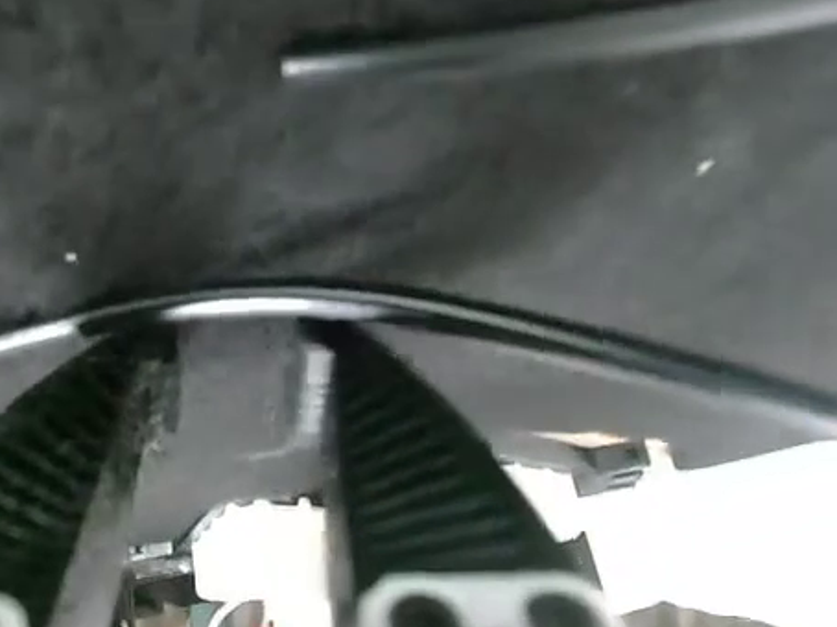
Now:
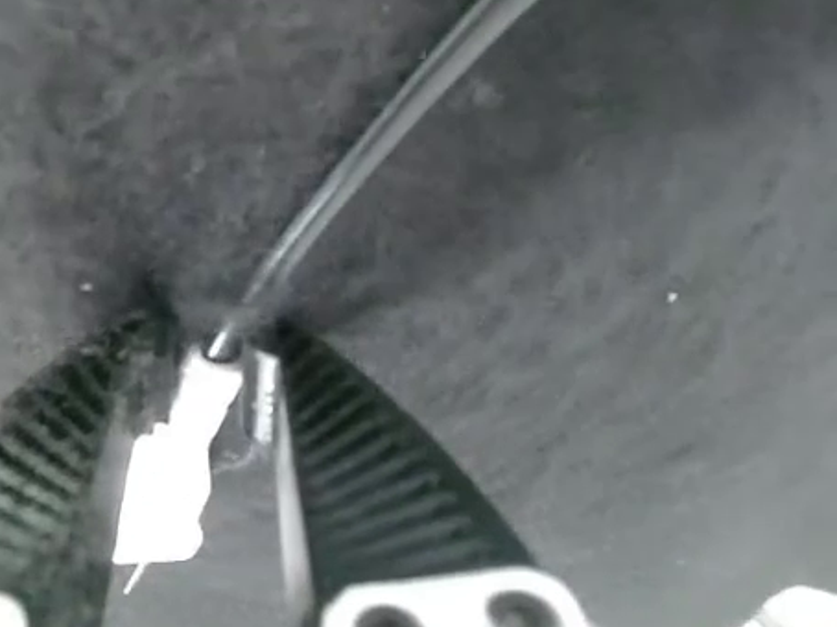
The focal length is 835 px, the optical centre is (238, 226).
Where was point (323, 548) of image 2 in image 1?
on the gripper
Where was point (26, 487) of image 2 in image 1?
moved
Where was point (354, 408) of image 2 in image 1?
on the gripper
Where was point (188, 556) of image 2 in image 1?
out of view
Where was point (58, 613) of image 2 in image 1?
on the gripper
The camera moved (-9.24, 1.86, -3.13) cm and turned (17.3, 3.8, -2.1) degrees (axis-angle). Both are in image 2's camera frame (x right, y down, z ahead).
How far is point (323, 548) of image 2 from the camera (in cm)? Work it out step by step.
In image 1: it moves with the camera, so can't triangulate
Depth by eye ~ 8.7 cm
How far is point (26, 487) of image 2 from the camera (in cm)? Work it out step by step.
In image 1: it moved, so can't triangulate
Depth by eye ~ 9.1 cm
